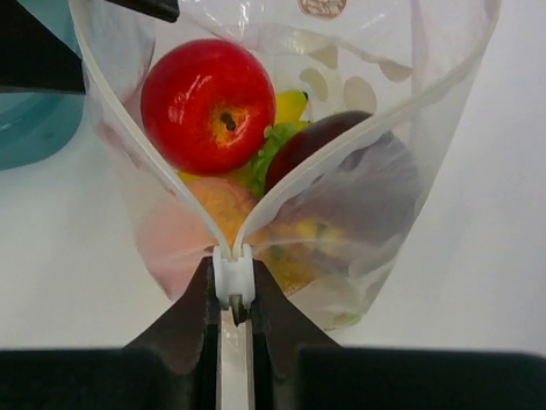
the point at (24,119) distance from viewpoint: 0.314 meters
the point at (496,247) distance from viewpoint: 0.348 meters
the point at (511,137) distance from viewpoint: 0.396 meters
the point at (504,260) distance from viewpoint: 0.343 meters
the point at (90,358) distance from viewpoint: 0.032 meters
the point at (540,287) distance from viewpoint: 0.333 meters
